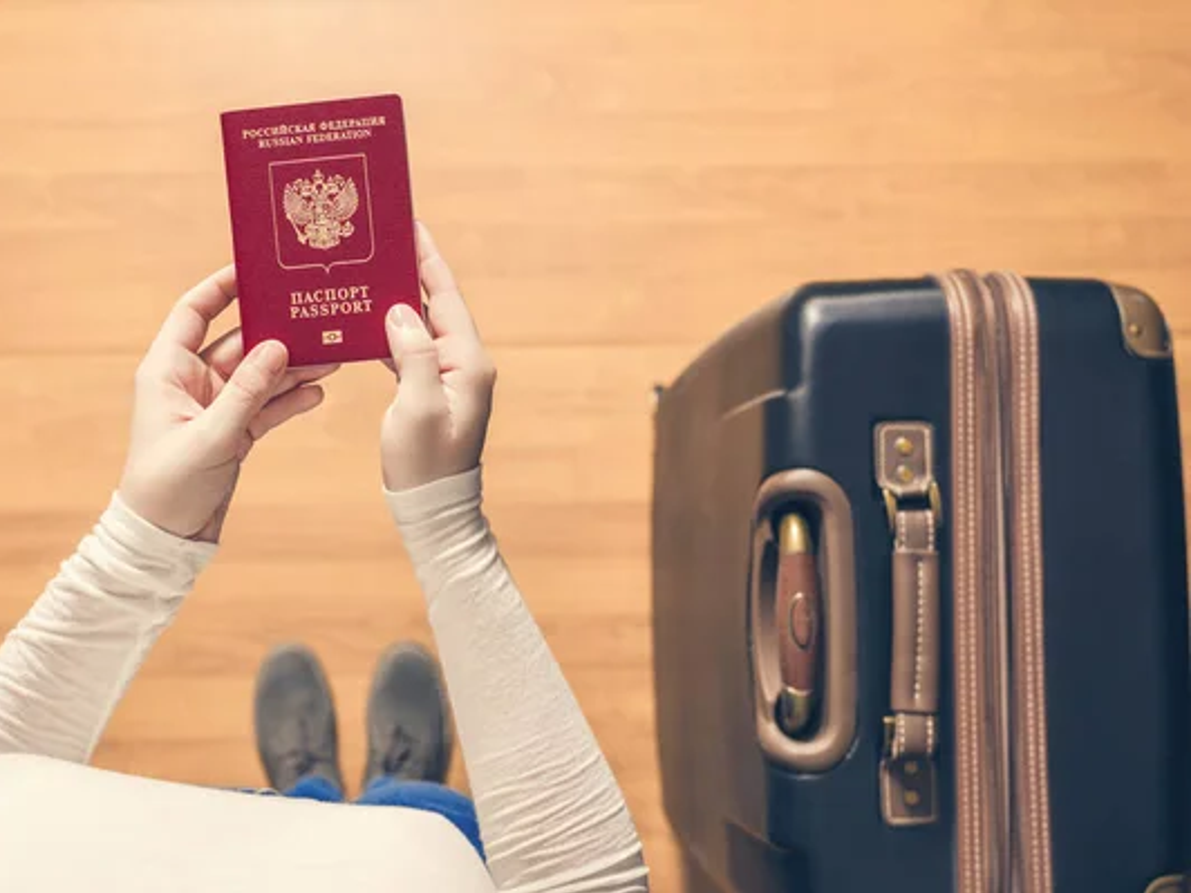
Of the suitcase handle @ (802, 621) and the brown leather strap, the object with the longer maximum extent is the brown leather strap.
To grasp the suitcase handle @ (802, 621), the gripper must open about 6.3 centimeters.
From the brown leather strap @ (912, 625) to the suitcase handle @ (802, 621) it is 6.1 centimeters.
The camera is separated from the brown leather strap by 93.8 centimeters.
